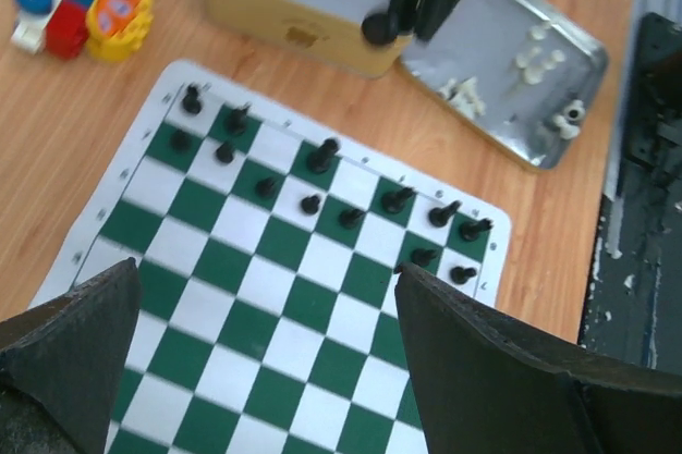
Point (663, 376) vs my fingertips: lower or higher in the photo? lower
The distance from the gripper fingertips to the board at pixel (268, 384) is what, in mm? 220
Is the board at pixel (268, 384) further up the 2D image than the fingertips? no
